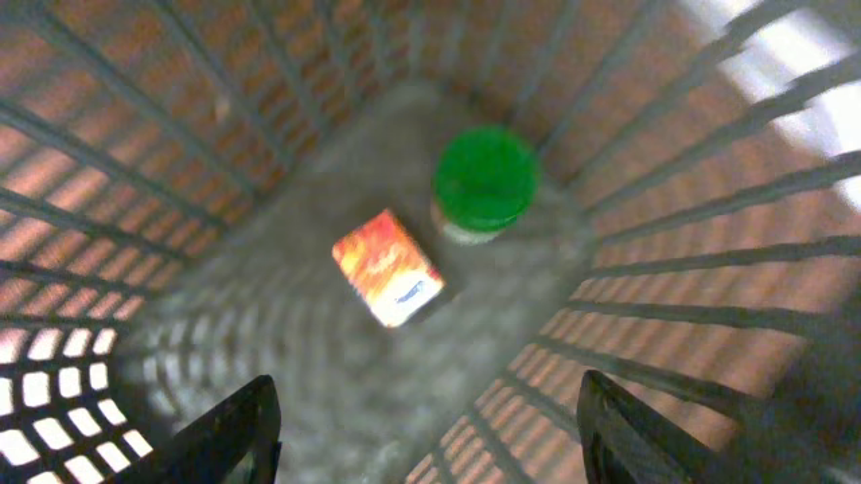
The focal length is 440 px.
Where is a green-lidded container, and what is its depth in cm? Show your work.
Pixel: (486, 183)
Edge pixels: (440, 165), (526, 208)
Apparent size = √((526 - 440)² + (208 - 165)²) = 96 px
True size ≈ 6.3 cm
Distance = focal length · true size / apparent size = 440 · 6.3 / 96 = 28.9 cm
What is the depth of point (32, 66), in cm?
15.9
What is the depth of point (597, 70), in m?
0.246
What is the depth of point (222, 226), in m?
0.335
